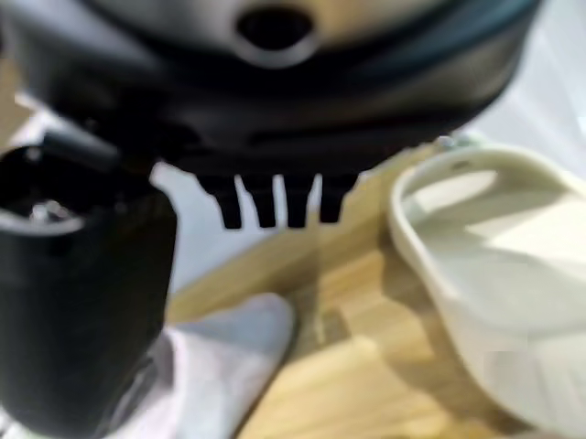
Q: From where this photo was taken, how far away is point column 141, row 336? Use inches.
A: 3.2in, roughly.
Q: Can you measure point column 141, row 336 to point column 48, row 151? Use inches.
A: ~2.1in
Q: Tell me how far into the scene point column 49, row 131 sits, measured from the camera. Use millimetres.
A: Maybe 59mm.
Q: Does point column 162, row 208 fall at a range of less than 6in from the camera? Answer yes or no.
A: yes
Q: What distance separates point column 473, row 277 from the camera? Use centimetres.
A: It's about 15.1cm away.
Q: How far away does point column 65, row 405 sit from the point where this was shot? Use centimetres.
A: The depth is 7.6cm.
